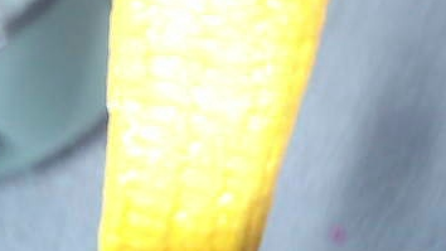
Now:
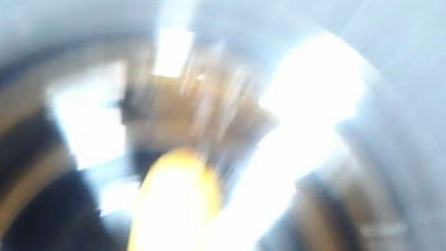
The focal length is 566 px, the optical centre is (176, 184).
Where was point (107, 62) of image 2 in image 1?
out of view
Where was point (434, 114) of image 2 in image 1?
out of view
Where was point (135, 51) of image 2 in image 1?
out of view
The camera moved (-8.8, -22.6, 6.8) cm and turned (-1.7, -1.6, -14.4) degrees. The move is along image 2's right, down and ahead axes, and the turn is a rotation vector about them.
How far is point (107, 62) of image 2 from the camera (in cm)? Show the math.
In image 1: out of view, so can't triangulate
Depth ≈ 28.9 cm
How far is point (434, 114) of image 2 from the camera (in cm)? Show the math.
In image 1: out of view, so can't triangulate
Depth ≈ 38.2 cm
